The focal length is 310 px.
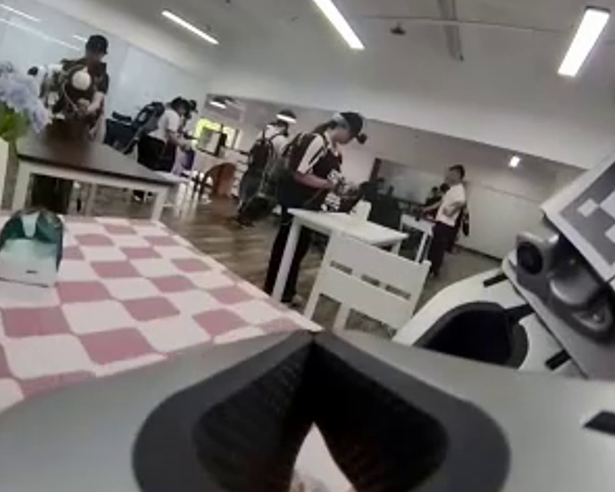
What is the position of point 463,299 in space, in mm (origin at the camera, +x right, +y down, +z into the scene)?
(95, 35, 187)

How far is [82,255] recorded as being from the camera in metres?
0.53

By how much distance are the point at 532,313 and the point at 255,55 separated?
597.8 centimetres

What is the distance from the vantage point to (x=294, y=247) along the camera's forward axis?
2.20 m

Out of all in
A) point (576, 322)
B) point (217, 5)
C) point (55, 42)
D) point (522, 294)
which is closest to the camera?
point (576, 322)

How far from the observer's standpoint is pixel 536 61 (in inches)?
127.31

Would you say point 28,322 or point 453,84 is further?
point 453,84

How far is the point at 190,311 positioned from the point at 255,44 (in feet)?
18.96

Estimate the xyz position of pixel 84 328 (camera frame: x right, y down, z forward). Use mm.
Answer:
(-287, 119, 368)

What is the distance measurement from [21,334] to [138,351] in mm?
144

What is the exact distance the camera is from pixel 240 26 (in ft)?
15.91

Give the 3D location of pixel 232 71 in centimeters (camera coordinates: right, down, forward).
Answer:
(-140.9, -318.5, 515.5)

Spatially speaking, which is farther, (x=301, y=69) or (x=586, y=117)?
(x=301, y=69)

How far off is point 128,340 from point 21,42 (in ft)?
16.90

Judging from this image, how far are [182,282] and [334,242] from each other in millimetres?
656

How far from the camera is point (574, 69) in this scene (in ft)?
7.42

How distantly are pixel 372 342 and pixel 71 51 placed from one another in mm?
5488

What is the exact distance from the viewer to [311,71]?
465.5 centimetres

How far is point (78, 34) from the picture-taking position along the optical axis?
329.2 cm

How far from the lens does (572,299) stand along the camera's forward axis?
12.5cm

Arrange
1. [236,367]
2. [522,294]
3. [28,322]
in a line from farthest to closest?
[28,322] → [522,294] → [236,367]

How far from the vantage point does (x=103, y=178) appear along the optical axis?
1.26 meters

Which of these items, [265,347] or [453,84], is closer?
[265,347]
